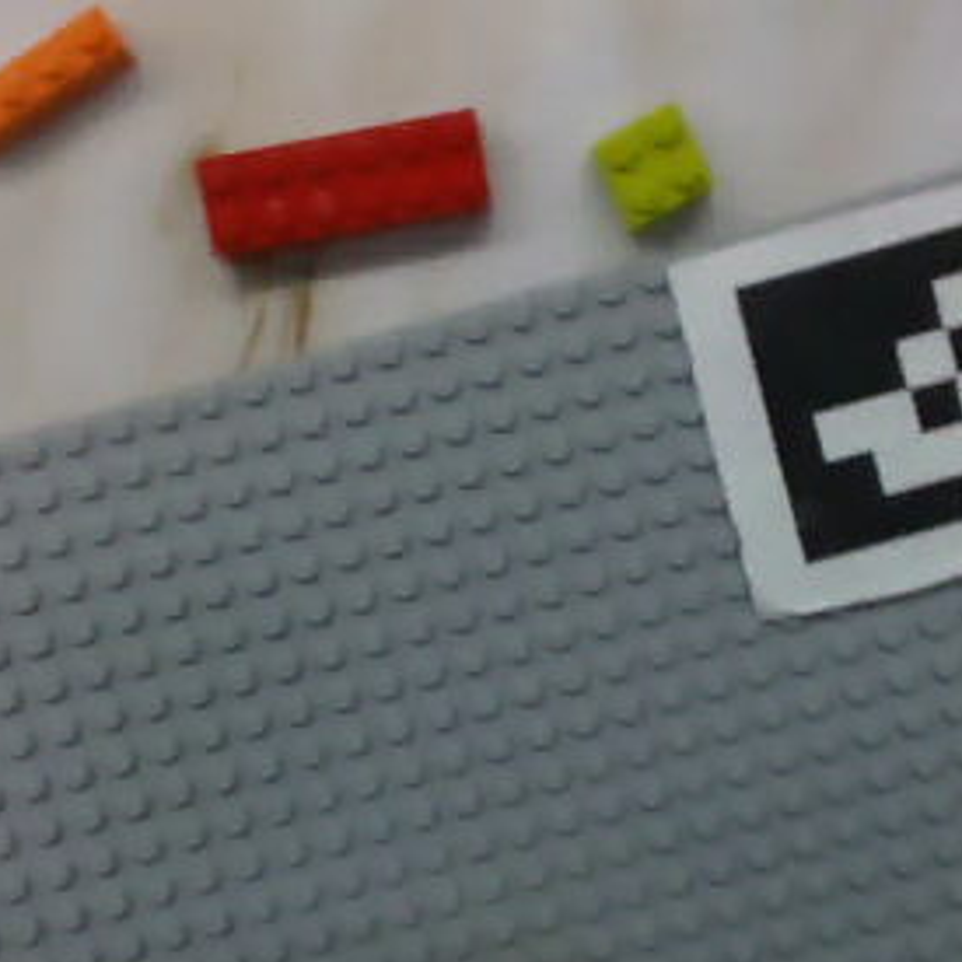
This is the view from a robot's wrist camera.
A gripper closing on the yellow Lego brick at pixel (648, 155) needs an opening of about 0.6 inches.
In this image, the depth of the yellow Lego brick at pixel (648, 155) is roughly 10.5 inches.
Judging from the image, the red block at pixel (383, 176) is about 1.8 inches long.
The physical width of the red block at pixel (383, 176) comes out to 0.6 inches.
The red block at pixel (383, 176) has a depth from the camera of 10.5 inches.
